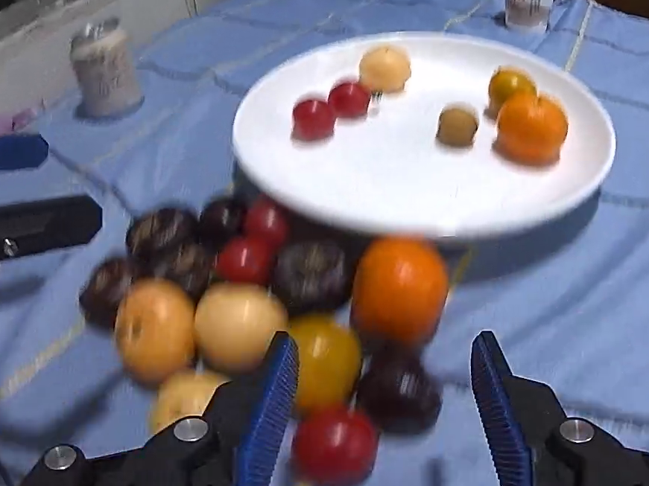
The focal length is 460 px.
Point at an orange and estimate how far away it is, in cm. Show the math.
Location: (402, 283)
Opposite edges: (387, 338), (413, 239)
Apparent size = sqrt((413 - 387)^2 + (338 - 239)^2) = 102 px
Physical size ≈ 4.3 cm
Distance = focal length * physical size / apparent size = 460 * 4.3 / 102 = 19.4 cm
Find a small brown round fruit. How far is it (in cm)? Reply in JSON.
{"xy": [153, 326], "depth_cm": 17.6}
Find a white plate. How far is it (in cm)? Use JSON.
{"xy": [381, 175], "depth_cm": 28.7}
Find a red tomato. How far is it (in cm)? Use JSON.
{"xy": [336, 440], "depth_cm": 14.7}
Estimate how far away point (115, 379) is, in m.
0.188
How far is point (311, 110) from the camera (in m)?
0.302
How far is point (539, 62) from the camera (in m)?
0.350
